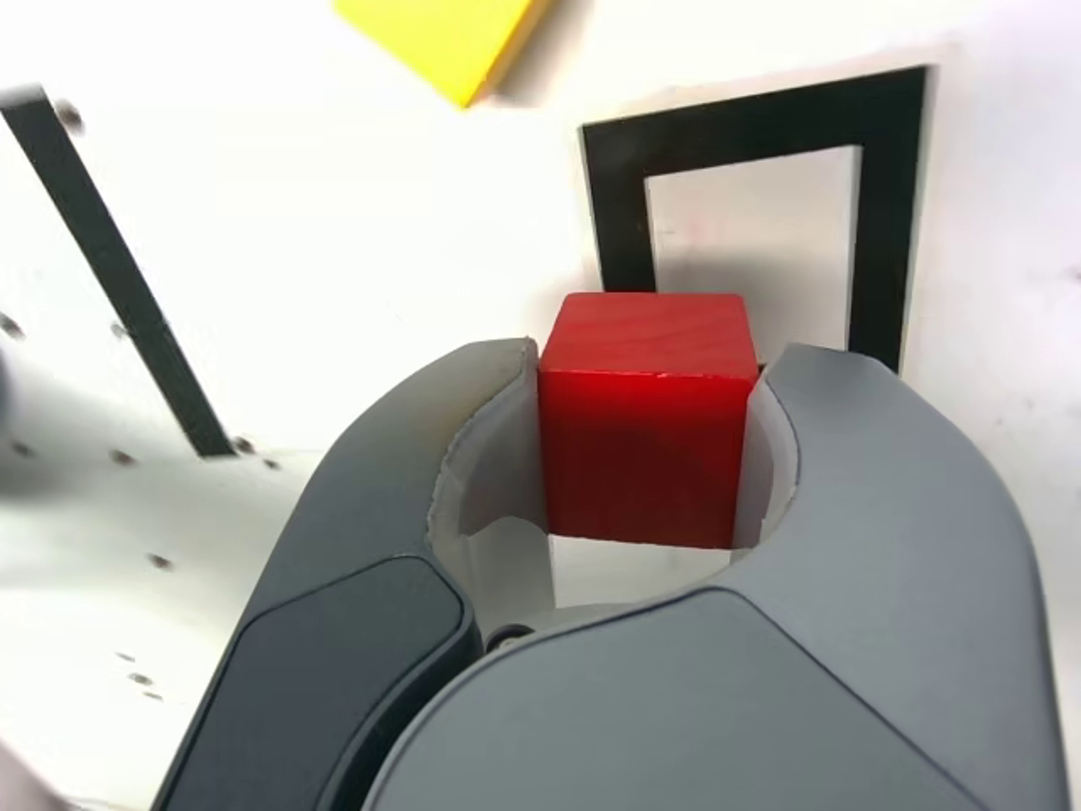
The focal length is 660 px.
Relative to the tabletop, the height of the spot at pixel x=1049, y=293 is 0 mm.
